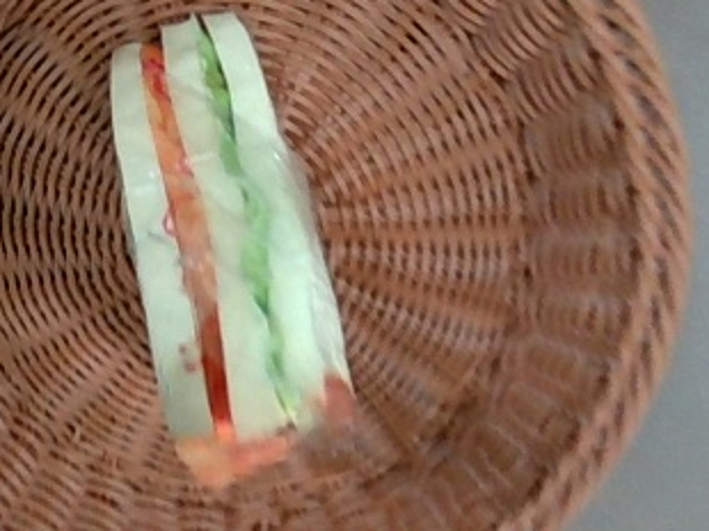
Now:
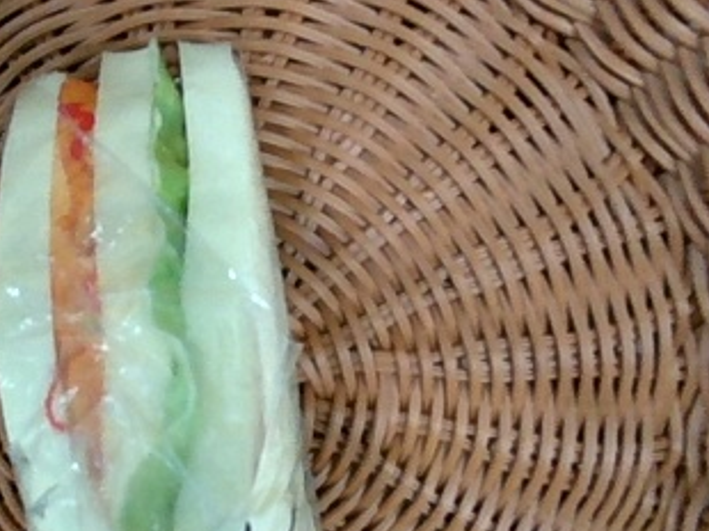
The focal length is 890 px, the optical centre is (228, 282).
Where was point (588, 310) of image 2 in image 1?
[460, 172]
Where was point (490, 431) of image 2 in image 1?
[403, 254]
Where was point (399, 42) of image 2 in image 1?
[330, 6]
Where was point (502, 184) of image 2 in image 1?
[400, 94]
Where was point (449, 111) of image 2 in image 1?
[364, 49]
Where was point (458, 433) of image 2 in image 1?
[382, 257]
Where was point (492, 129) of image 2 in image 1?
[392, 59]
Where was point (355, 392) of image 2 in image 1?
hidden
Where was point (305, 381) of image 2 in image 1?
hidden
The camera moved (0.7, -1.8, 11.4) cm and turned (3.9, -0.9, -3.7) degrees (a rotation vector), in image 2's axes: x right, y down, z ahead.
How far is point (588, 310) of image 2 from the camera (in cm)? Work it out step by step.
Match in image 1: (460, 172)
Lens distortion: small
With the camera's turn undone = (460, 172) rotated by (-3.9, 0.9, 3.7) degrees = (478, 248)
Shift in x = 478 - 588 = -110 px
Pixels from centre = 478 - 228 = 250 px
Depth = (focal length · move right - pixels from centre · move ahead) / shift = (890 · 0.7 - 250 · 11.4) / (-110) = (623 - 2850) / (-110) = -2227 / (-110) = 20.2 cm
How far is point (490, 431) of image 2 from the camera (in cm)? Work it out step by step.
Match in image 1: (403, 254)
Lens distortion: small
With the camera's turn undone = (403, 254) rotated by (-3.9, 0.9, 3.7) degrees = (417, 326)
Shift in y = 326 - 431 = -105 px
Pixels from centre = 326 - 282 = 44 px
Depth = (focal length · move down - pixels from centre · move ahead) / shift = (890 · (-1.8) - 44 · 11.4) / (-105) = (-1602 - 501.6) / (-105) = -2103.6 / (-105) = 20.0 cm
